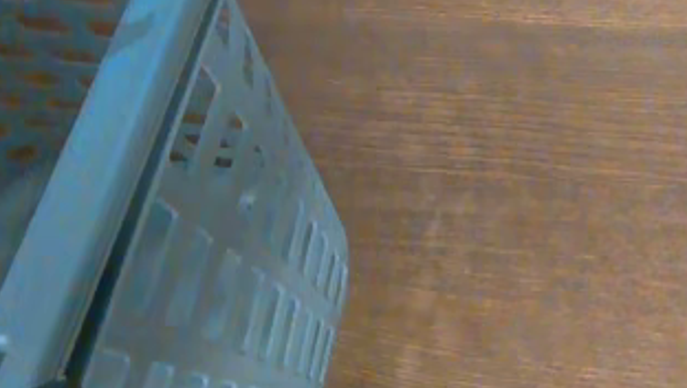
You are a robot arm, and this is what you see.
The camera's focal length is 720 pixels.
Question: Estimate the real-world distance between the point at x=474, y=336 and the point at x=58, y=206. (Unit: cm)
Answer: approximately 28.7 centimetres

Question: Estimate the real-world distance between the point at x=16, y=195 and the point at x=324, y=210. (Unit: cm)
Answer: approximately 22.8 centimetres

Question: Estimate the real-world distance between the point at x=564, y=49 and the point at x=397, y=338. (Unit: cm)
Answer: approximately 20.4 centimetres

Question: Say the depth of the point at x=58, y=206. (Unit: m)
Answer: approximately 0.136 metres

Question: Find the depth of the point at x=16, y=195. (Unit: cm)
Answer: approximately 47.3 centimetres

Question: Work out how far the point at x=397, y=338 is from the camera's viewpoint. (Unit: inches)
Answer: approximately 15.7 inches

